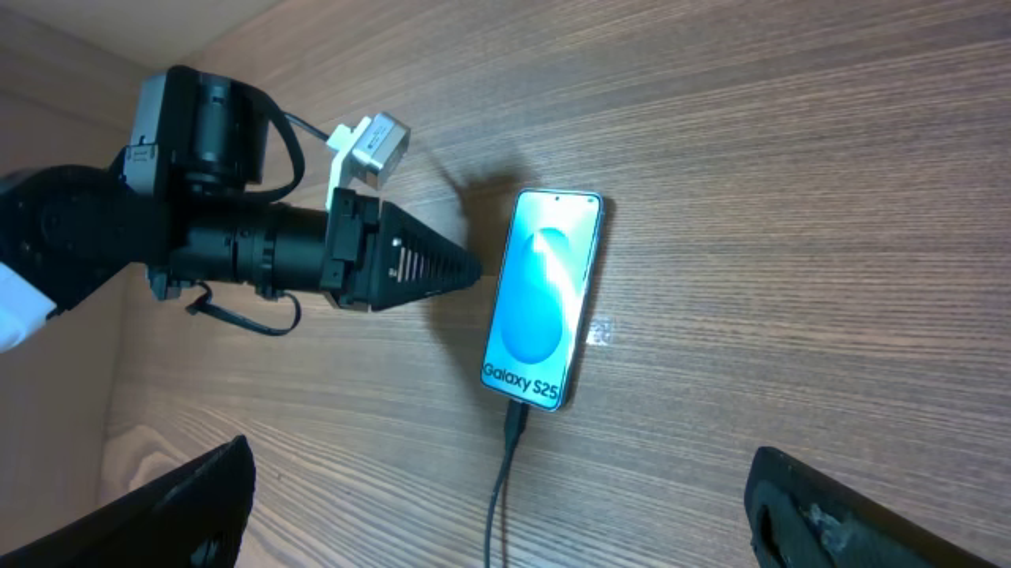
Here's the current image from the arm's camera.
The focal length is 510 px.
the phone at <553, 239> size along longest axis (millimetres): 144
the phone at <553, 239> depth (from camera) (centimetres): 35.0
